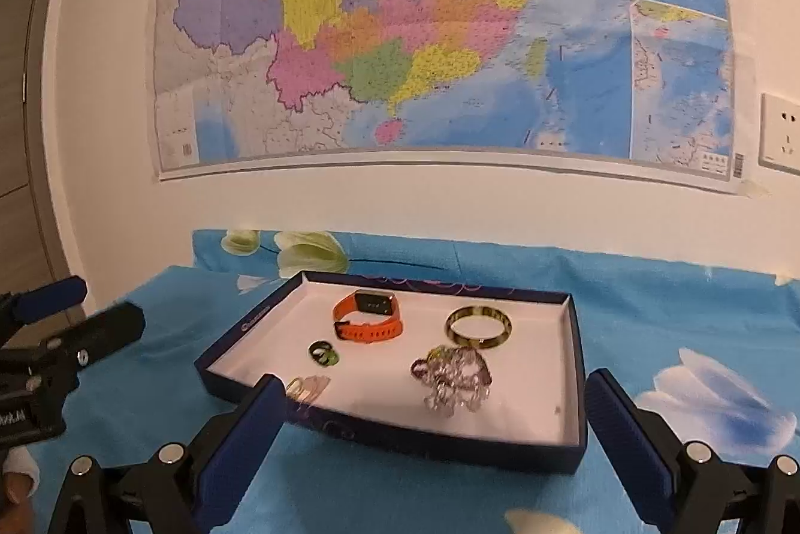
the orange watch width across	0.067 meters.
